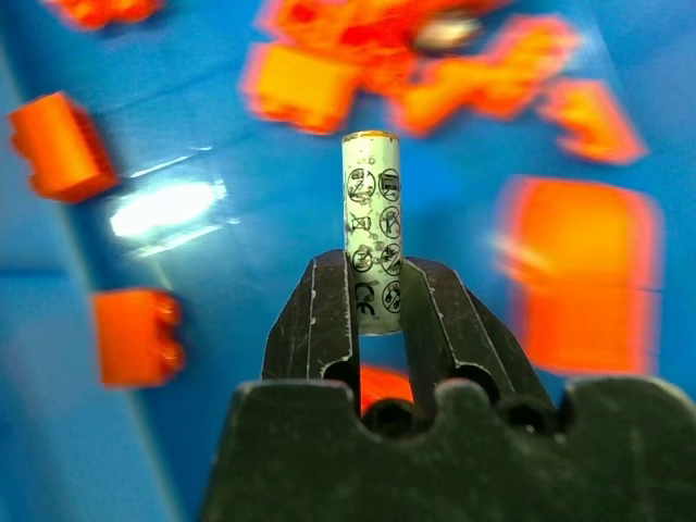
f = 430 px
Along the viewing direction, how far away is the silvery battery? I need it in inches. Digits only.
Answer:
4.2
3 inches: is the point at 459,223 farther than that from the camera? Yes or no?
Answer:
Yes
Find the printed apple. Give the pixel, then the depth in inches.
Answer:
Not visible
